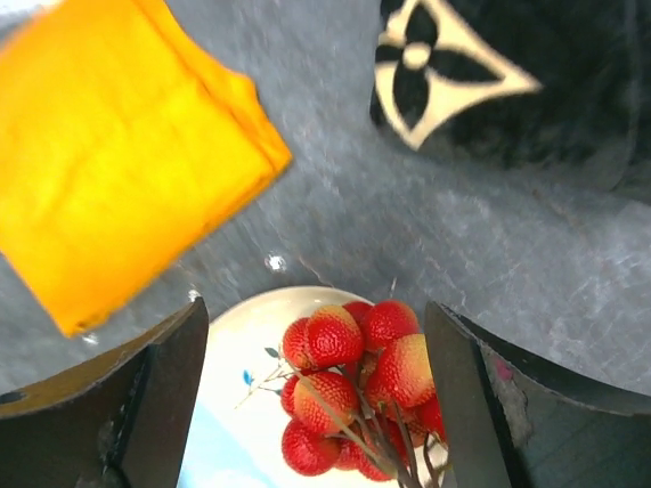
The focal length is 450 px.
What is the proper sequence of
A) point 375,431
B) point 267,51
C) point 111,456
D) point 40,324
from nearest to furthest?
point 111,456 < point 375,431 < point 40,324 < point 267,51

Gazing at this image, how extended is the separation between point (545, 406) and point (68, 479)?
7.5 centimetres

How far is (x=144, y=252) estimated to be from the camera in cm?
34.8

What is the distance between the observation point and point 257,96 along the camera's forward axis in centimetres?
38.9

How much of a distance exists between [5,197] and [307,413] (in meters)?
0.30

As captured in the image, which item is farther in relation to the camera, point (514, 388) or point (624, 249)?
point (624, 249)

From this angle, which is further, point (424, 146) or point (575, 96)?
point (424, 146)

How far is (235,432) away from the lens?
32.7 centimetres

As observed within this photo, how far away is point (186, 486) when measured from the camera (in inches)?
12.52

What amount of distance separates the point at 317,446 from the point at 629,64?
12.80 inches

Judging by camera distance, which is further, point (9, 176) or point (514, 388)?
point (9, 176)

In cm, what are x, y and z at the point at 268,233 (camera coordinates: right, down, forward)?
(-4.7, -0.9, 36.8)

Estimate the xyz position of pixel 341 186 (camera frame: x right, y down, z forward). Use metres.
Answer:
(0.013, -0.048, 0.378)

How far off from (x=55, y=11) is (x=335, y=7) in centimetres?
25.5

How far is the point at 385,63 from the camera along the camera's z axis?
34.9cm

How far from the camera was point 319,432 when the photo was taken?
258 mm

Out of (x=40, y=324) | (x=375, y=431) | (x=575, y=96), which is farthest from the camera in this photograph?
(x=40, y=324)

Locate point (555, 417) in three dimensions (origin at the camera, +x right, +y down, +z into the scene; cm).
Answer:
(3.5, 2.6, 6.7)

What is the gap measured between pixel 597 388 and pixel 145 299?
1.111 ft

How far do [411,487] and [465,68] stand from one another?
0.27m

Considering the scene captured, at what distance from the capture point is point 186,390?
4.83 inches

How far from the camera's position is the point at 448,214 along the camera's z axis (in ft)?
1.23

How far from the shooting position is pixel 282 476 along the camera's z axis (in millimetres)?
321
